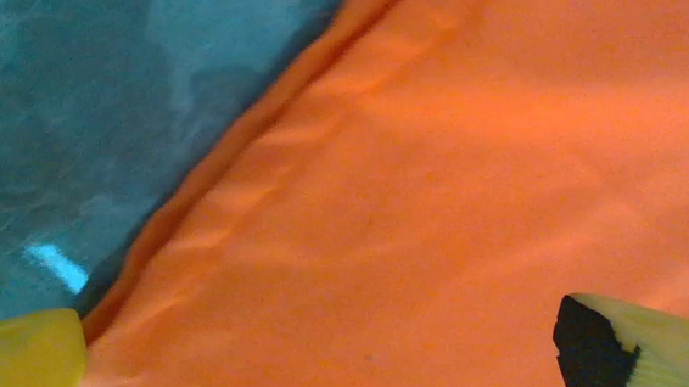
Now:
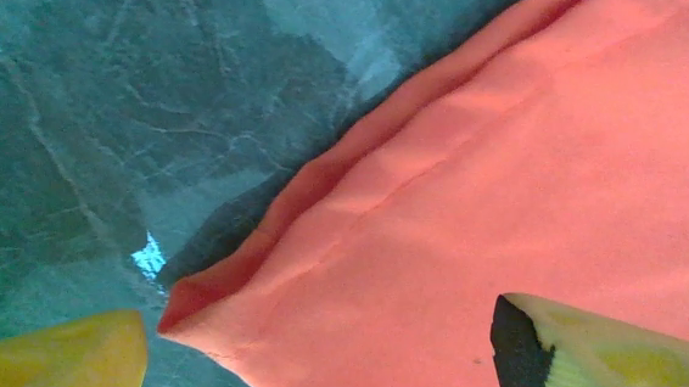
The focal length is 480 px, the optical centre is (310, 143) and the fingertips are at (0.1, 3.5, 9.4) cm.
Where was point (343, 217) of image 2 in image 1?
[194, 253]
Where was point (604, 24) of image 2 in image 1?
[378, 57]
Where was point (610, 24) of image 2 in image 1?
[383, 56]
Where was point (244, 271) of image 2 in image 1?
[108, 316]
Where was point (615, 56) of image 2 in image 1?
[394, 82]
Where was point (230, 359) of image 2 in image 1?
out of view
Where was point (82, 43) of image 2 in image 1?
out of view
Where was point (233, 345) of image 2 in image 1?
[111, 383]
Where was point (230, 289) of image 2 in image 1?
[97, 334]
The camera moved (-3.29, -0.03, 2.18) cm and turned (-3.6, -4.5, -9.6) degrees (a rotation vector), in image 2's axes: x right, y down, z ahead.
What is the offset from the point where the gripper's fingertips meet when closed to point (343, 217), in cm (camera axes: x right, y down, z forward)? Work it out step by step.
Same point in image 1: (194, 253)
Lens distortion: small
Corrected for the turn = (194, 253) rotated by (3.6, 4.5, 9.6) degrees = (220, 203)
Parallax in x = 220 - 343 = -123 px
Pixels from centre = 220 - 310 = -90 px
Depth = (focal length * move right - pixels from centre * move ahead) / parallax = (480 * (-3.29) - (-90) * 2.18) / (-123) = (-1579.2 - (-196.2)) / (-123) = -1383 / (-123) = 11.2 cm
Right of the camera = (x - centre x) * depth / focal length = (343 - 310) * 11.2 / 480 = 0.8 cm
Down from the camera = (y - centre y) * depth / focal length = (217 - 143) * 11.2 / 480 = 1.7 cm
From the fingertips = (right, down, depth) - fingertips = (0.8, 1.7, 11.2) - (0.1, 3.5, 9.4) = (0.7, -1.8, 1.8) cm
Between the fingers? no
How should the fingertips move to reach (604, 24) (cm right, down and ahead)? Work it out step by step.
Same point in image 1: (378, 57)
Lens distortion: small
Corrected for the turn = (378, 57) rotated by (3.6, 4.5, 9.6) degrees = (434, 40)
Parallax in x = 434 - 604 = -170 px
Pixels from centre = 434 - 310 = 124 px
Depth = (focal length * move right - pixels from centre * move ahead) / parallax = (480 * (-3.29) - 124 * 2.18) / (-170) = (-1579.2 - 270.32) / (-170) = -1849.52 / (-170) = 10.9 cm
Right of the camera = (x - centre x) * depth / focal length = (604 - 310) * 10.9 / 480 = 6.7 cm
Down from the camera = (y - centre y) * depth / focal length = (24 - 143) * 10.9 / 480 = -2.7 cm
From the fingertips = (right, down, depth) - fingertips = (6.7, -2.7, 10.9) - (0.1, 3.5, 9.4) = (6.6, -6.2, 1.5) cm
Between the fingers? no
